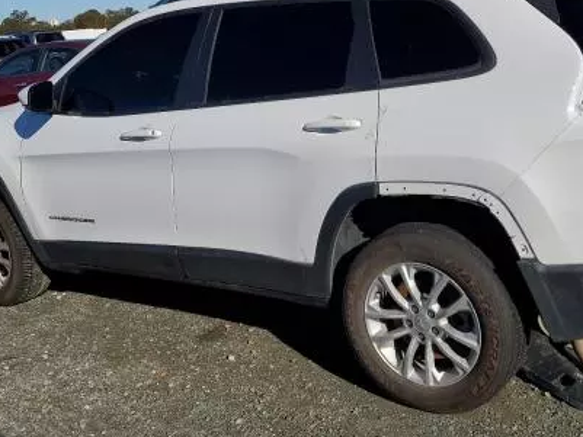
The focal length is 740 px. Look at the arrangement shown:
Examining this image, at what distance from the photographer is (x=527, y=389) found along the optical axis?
3351 millimetres

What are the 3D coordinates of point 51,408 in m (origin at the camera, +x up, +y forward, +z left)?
(-0.89, 3.64, 1.12)

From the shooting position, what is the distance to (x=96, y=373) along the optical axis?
3.96 meters

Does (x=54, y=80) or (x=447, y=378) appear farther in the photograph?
(x=54, y=80)

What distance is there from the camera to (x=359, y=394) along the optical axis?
348 cm

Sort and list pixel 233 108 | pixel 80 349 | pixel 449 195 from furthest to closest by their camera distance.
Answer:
1. pixel 80 349
2. pixel 233 108
3. pixel 449 195

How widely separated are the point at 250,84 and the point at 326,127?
0.54 meters

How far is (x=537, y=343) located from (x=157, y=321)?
225cm

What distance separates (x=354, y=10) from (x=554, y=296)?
152cm

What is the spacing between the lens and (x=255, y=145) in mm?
3413

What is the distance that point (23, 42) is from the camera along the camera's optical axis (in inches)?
854

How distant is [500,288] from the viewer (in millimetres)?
2935

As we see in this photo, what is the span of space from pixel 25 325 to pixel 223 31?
2.22 meters

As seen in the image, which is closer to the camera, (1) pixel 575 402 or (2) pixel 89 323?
(1) pixel 575 402

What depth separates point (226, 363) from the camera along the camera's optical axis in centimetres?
393

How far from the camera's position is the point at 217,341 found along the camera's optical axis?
420 centimetres

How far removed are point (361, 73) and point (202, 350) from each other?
1812mm

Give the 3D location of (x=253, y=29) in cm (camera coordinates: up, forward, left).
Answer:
(92, 362, 18)

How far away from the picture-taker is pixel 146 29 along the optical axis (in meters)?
4.03

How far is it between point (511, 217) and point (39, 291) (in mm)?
3289

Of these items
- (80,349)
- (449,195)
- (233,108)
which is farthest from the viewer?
(80,349)

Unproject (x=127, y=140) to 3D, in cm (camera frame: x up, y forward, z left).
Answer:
(41, 390, 85)

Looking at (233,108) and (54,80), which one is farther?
(54,80)
